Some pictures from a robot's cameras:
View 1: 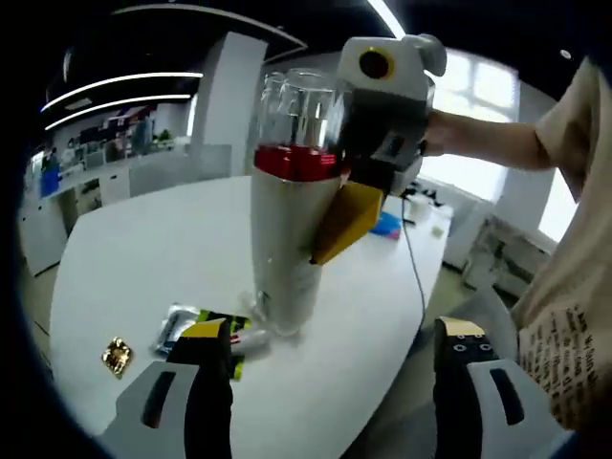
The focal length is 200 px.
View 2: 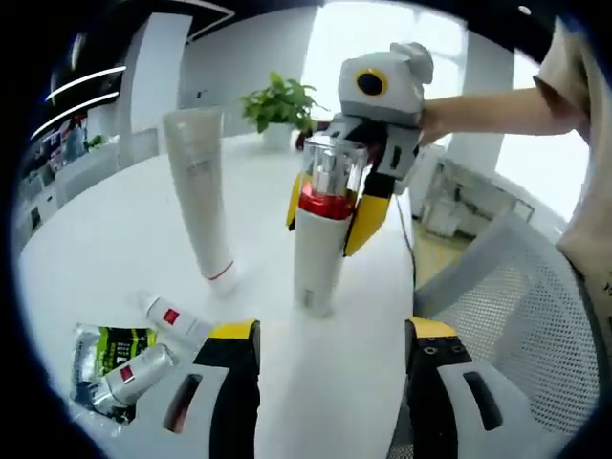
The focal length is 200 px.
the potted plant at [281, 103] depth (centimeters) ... 68.6
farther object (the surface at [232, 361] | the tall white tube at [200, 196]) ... tall white tube at [200, 196]
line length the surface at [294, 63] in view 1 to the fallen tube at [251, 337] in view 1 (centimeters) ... 352.9
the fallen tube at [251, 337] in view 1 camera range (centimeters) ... 24.7
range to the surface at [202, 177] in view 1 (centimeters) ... 153.8
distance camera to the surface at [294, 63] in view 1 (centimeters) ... 230.0
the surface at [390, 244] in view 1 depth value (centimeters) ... 65.9
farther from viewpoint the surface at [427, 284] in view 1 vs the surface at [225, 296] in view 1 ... surface at [427, 284] in view 1
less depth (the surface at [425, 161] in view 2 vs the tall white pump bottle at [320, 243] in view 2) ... tall white pump bottle at [320, 243] in view 2
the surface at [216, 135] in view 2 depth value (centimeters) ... 13.3
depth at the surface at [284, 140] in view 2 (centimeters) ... 82.0
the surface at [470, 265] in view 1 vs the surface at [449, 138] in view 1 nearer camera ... surface at [449, 138] in view 1
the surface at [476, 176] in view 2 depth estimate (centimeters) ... 150.5
